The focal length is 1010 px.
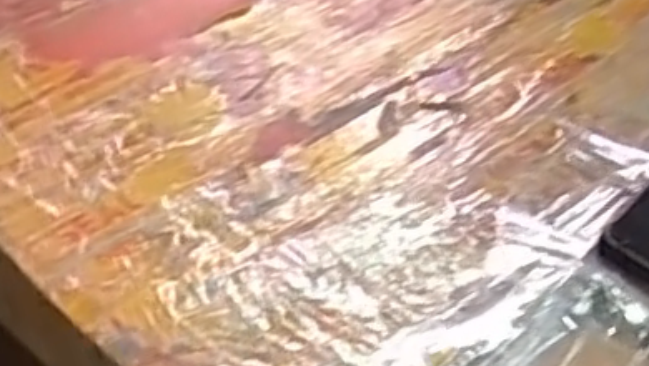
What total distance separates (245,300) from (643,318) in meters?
0.206

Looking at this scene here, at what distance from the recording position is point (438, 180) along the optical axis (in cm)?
59.5

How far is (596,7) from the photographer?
74.6cm

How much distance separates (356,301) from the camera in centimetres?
51.9

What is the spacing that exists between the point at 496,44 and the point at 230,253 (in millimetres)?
273

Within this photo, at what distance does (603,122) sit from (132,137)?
11.80 inches

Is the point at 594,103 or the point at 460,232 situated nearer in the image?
the point at 460,232

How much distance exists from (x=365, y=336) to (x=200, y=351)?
0.082m

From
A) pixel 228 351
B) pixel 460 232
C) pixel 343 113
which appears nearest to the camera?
pixel 228 351

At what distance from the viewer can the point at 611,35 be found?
73.6 cm

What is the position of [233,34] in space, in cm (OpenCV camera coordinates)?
(-6.0, -9.9, 68.0)

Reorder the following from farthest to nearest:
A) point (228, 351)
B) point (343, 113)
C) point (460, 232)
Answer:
point (343, 113)
point (460, 232)
point (228, 351)

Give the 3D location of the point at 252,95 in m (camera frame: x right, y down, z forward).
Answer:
(-0.045, -0.055, 0.640)

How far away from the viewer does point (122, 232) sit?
54.3 cm

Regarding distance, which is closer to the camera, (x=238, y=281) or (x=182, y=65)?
(x=238, y=281)

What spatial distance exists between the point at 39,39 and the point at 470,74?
28.2 cm

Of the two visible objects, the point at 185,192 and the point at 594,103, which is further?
the point at 594,103

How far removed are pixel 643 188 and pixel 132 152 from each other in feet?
0.972

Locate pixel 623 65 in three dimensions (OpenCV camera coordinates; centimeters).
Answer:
(21.1, -8.3, 71.6)

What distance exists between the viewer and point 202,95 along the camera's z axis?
2.083 feet

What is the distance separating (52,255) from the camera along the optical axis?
52.6 cm

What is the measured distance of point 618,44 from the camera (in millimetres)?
731

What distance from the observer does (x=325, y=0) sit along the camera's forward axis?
0.724 meters
